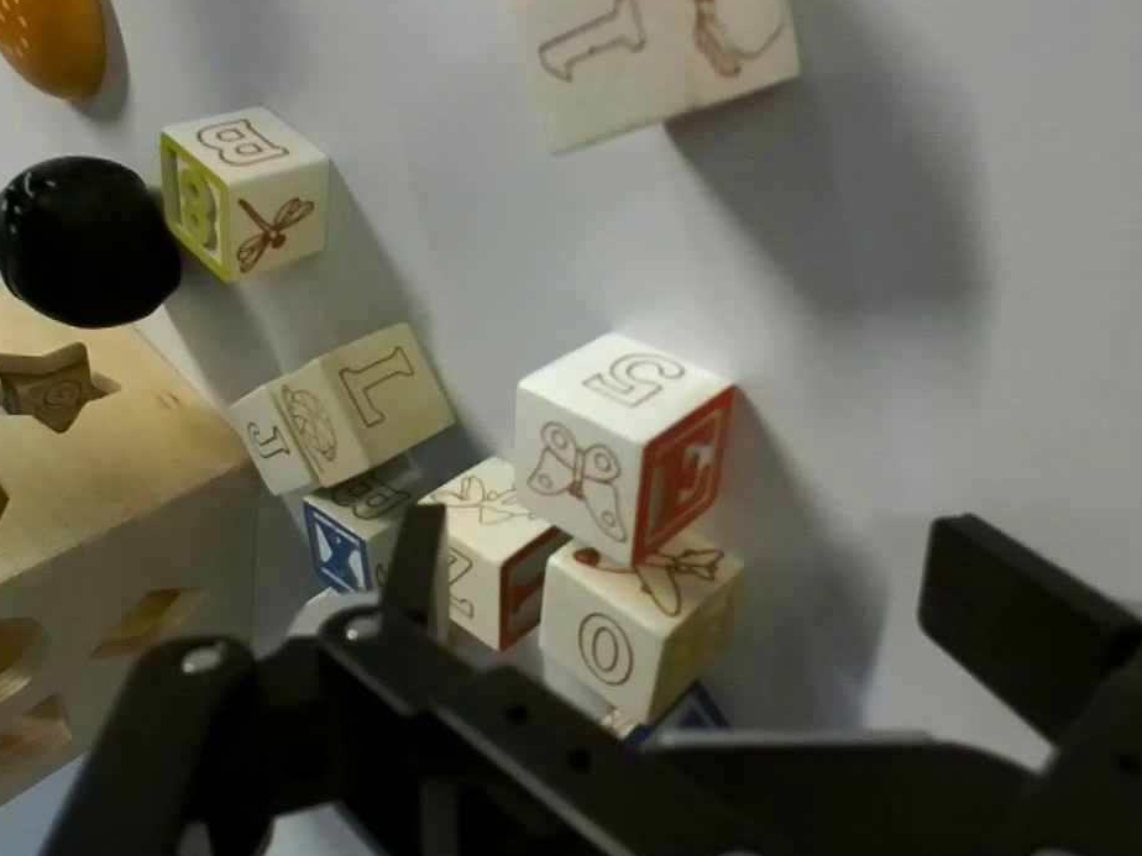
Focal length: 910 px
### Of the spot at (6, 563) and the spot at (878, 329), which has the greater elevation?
It's the spot at (6, 563).

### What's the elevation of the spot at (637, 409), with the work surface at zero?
It's 2.1 centimetres up.

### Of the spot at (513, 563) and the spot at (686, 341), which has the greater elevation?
It's the spot at (513, 563).

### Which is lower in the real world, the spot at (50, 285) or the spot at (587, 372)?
The spot at (587, 372) is lower.

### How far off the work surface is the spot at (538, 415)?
Its height is 3.0 centimetres.

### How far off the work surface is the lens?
It's 14.0 centimetres up.

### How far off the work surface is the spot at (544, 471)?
It's 3.0 centimetres up.

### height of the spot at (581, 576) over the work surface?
It's 3.0 centimetres up.

